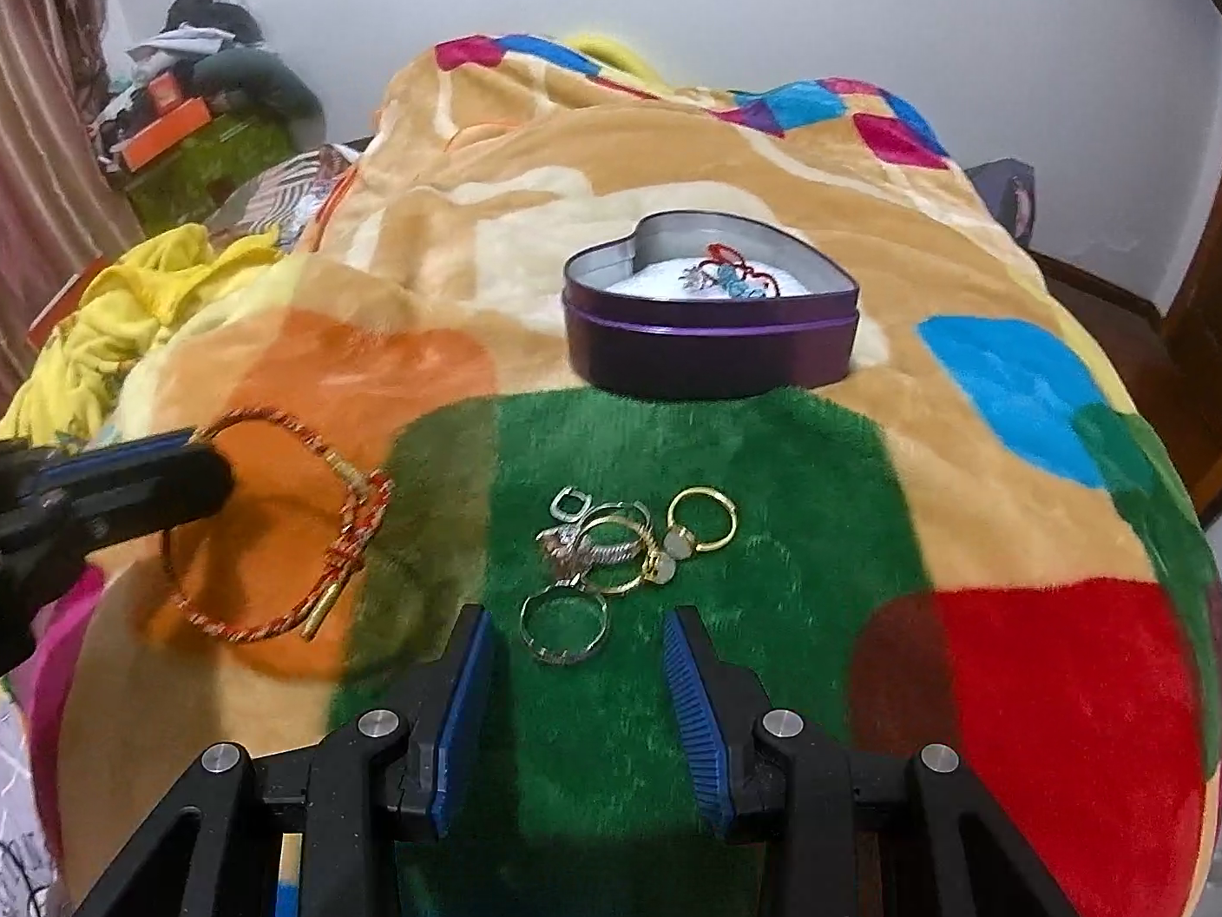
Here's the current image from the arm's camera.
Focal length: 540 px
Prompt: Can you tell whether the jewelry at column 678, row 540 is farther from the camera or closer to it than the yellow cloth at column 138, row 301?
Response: Closer.

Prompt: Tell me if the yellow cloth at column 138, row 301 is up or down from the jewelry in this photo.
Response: Up.

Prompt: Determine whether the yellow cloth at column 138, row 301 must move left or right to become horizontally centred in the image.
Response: Right.

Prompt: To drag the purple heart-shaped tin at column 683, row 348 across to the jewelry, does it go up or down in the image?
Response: Down.

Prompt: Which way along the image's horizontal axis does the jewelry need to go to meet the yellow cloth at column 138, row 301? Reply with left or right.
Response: Left.

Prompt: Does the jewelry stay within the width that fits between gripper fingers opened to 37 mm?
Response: Yes.

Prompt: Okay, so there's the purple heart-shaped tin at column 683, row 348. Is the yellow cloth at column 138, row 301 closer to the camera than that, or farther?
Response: Farther.

